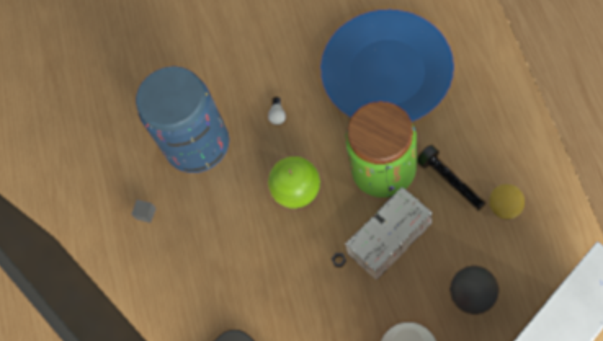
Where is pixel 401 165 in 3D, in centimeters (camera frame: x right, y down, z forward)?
(11.5, -0.6, 97.4)

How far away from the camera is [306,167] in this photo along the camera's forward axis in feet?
3.38

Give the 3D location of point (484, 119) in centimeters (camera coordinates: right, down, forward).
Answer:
(23.6, -6.5, 108.1)

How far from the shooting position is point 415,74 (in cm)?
111.4

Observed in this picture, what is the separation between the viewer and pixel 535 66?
1930 mm

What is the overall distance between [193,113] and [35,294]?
444mm

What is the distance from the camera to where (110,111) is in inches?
45.36

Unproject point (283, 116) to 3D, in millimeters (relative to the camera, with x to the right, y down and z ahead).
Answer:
(-23, -70, 1101)

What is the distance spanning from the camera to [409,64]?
3.676 ft

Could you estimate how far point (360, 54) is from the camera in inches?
44.69

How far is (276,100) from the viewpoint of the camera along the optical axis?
3.646ft

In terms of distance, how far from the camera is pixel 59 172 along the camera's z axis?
1127 mm

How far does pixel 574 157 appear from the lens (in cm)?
183.4
